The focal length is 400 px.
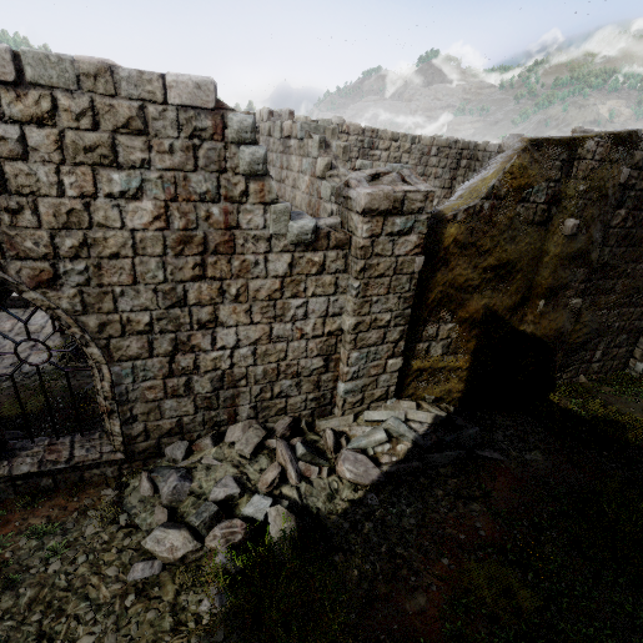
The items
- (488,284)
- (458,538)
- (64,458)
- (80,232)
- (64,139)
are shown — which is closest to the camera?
(64,139)

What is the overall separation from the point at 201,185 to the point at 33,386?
25.1 ft

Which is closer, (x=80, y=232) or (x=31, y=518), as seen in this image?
(x=80, y=232)

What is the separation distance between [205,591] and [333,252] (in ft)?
17.7

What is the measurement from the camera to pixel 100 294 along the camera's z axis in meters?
5.98

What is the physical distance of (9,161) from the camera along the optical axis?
5.05m

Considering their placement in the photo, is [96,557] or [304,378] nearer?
[96,557]

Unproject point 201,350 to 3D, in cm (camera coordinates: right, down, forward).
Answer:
(-205, 50, 684)

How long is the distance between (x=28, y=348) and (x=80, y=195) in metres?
8.85

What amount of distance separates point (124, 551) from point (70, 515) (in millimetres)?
1317

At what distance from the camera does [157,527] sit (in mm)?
5920

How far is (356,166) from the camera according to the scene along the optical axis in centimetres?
1648

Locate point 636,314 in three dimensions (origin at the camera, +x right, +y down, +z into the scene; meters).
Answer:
(8.80, -0.20, 11.07)

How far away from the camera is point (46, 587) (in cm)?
527

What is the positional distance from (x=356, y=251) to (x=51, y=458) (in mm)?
6207

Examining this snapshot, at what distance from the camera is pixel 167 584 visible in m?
5.34

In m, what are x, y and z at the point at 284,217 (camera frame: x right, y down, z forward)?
(-0.59, -1.63, 6.38)

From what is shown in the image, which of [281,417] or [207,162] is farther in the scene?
[281,417]

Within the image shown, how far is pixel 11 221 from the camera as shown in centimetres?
528

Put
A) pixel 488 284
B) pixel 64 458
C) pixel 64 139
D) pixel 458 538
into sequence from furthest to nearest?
pixel 488 284
pixel 64 458
pixel 458 538
pixel 64 139

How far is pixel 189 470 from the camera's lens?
6945 millimetres

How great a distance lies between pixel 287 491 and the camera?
6.60 m

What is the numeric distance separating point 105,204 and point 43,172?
2.46 feet
